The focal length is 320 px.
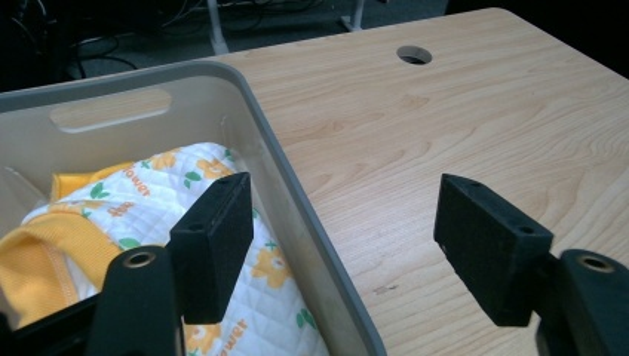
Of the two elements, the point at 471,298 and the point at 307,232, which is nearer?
the point at 307,232

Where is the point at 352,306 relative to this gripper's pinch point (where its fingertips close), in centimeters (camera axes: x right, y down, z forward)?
(0.7, 5.0, 3.0)

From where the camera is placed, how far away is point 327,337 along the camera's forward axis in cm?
19.5

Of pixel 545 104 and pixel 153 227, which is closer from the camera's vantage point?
pixel 153 227

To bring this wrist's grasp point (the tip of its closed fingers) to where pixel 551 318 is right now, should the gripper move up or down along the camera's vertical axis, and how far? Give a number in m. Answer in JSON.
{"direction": "down", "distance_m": 0.021}

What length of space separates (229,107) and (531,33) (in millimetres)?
506

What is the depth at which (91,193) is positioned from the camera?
0.23 metres

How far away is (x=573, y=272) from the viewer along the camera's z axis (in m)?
0.06

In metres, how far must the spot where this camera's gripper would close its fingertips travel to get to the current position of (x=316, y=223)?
0.06

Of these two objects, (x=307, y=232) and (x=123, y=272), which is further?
(x=307, y=232)

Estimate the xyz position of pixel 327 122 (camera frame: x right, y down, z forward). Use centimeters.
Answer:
(1.3, -6.1, 34.9)

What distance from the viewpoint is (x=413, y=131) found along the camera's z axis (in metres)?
0.35

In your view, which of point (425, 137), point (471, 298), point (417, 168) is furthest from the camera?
point (425, 137)

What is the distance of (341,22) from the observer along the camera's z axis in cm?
185.1

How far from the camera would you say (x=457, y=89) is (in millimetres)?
400

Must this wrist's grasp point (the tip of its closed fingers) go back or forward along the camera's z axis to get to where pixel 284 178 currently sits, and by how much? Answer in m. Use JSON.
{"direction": "forward", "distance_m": 0.081}

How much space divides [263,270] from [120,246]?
85mm

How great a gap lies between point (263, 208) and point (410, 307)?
0.440 feet

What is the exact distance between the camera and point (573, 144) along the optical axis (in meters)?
0.35

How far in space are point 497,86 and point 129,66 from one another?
1578mm

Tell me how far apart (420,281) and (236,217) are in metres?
0.20

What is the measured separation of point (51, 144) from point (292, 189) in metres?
0.20

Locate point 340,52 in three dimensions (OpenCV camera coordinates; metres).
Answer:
(0.035, -0.171, 0.438)

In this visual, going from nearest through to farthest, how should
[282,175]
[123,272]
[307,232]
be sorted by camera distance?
[123,272] < [307,232] < [282,175]

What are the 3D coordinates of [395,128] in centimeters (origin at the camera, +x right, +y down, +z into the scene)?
(8.7, -5.4, 34.9)

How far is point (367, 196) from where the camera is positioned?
0.29 meters

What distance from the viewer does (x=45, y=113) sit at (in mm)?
227
